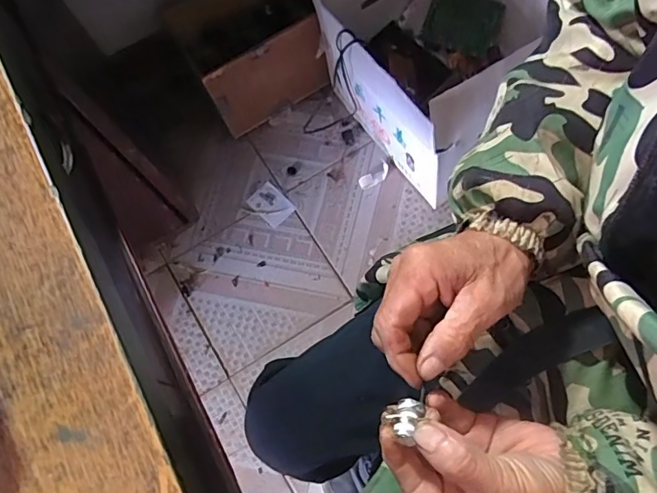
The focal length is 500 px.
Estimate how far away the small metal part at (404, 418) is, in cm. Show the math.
Endpoints: (418, 400), (400, 440)
Physical size ≈ 2.7 cm
Size in the image = sqrt((418 - 400)^2 + (440 - 400)^2) = 44 px
Distance = focal length * physical size / size in the image = 500 * 2.7 / 44 = 30.7 cm
